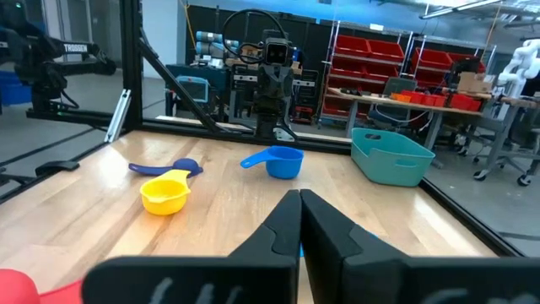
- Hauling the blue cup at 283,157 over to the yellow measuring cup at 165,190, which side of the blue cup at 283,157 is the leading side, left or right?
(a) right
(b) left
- (b) left
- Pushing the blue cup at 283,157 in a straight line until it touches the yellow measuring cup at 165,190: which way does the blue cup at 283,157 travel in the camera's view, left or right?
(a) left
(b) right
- (a) left
